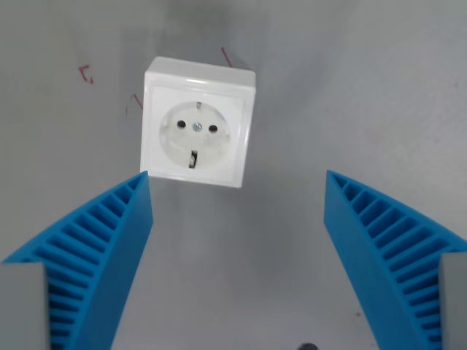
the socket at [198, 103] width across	5.9 centimeters.
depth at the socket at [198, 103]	24.1 centimeters.
